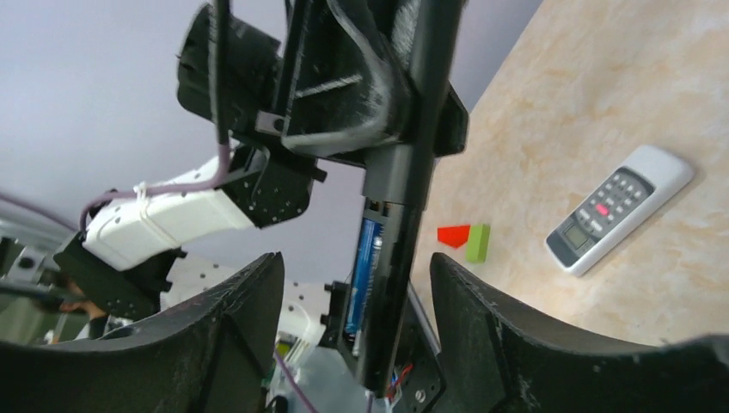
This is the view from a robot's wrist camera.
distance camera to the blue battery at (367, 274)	13 cm
